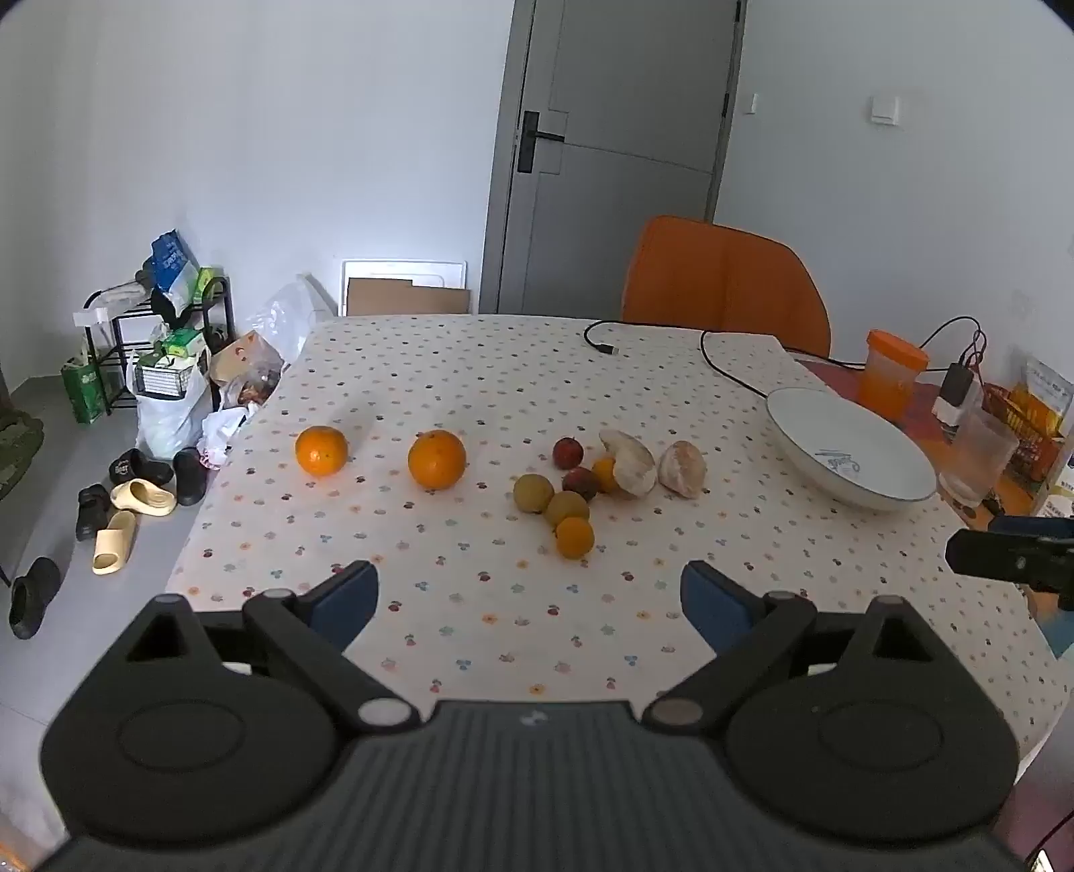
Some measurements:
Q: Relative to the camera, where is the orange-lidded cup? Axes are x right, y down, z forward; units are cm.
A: (49.2, -11.7, 55.4)
